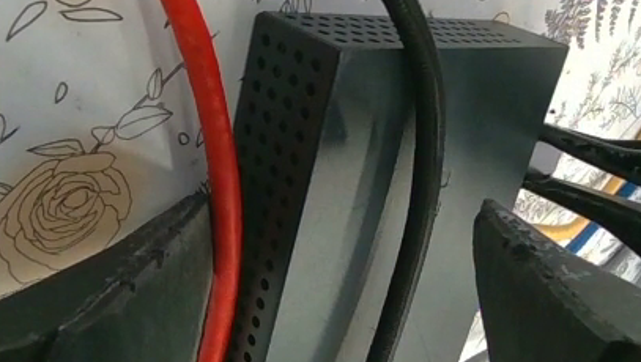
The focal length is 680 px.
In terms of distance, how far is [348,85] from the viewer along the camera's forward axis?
129mm

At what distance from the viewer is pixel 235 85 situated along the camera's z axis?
144 millimetres

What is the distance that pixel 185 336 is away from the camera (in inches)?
4.94

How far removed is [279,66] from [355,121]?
0.019 meters

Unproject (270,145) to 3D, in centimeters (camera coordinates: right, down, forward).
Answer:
(-1.0, -0.8, 14.0)

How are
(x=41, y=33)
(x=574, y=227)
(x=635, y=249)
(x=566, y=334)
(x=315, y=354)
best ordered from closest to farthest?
1. (x=566, y=334)
2. (x=41, y=33)
3. (x=315, y=354)
4. (x=635, y=249)
5. (x=574, y=227)

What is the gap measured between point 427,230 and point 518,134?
0.049 metres

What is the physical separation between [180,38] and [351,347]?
0.306ft

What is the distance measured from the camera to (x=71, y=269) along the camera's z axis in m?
0.101

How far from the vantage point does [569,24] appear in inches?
9.60

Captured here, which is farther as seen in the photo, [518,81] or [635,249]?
[635,249]

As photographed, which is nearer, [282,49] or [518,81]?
[282,49]

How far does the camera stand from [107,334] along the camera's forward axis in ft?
0.284

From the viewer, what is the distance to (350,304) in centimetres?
16.7

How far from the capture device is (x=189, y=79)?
129 mm

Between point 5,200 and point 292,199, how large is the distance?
0.053 meters

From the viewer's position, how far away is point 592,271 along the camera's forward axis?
101mm

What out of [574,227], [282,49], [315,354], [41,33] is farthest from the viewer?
[574,227]

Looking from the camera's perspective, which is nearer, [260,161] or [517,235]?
[517,235]

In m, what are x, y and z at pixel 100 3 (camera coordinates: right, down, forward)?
(-0.037, -0.030, 0.115)

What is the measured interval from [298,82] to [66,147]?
1.74 inches

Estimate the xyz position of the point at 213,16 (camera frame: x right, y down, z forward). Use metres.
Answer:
(-0.021, -0.033, 0.132)

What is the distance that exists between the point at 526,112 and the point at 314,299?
8.0 cm
